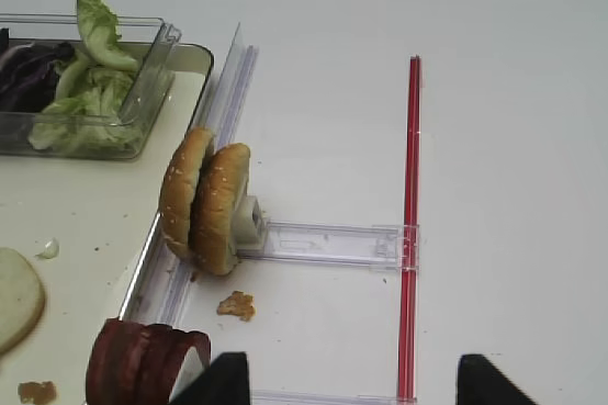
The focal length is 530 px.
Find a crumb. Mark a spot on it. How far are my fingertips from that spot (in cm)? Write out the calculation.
Where the fingertips would meet: pixel (353, 395), depth: about 11.9 cm
Crumb: pixel (236, 303), depth: about 37.5 cm
Ahead = object depth - fingertip depth = 37.5 - 11.9 = 25.6 cm
Right of the fingertips: about -8.2 cm
Down from the fingertips: about 0.7 cm
Straight-line distance = sqrt(ahead^2 + right^2 + down^2) = sqrt(25.6^2 + (-8.2)^2 + 0.7^2) = 26.9 cm
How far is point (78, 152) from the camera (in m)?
0.447
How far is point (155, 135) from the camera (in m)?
0.468
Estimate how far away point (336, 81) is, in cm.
51.0
